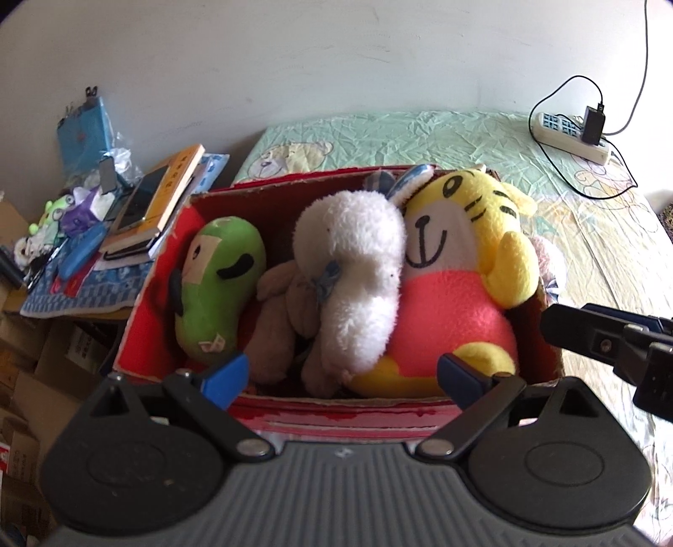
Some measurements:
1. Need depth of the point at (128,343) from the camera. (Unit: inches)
~7.4 in.
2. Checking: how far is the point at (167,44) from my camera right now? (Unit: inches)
~17.7 in.
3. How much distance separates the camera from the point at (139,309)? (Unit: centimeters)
~20.5 cm.
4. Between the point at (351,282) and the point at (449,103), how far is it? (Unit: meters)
~0.587 m.
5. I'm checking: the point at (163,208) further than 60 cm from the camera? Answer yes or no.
No.
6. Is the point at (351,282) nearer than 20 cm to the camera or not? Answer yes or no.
Yes.
